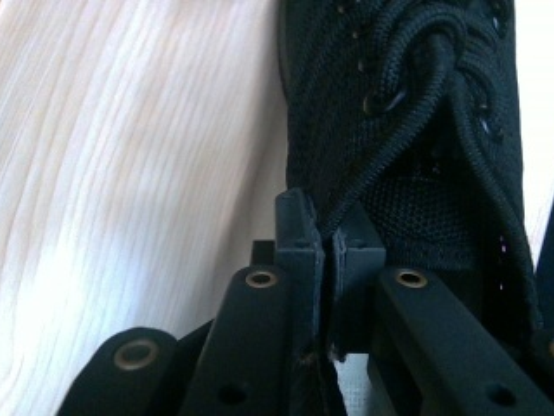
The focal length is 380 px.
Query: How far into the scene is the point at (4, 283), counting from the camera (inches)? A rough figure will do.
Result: 7 inches
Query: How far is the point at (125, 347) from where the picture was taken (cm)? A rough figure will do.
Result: 6 centimetres
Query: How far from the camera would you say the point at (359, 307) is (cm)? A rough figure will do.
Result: 8 centimetres
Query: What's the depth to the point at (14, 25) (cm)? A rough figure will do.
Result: 20 centimetres
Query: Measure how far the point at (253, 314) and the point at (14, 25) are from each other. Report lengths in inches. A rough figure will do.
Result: 9 inches
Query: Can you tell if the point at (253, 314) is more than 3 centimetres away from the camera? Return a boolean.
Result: true
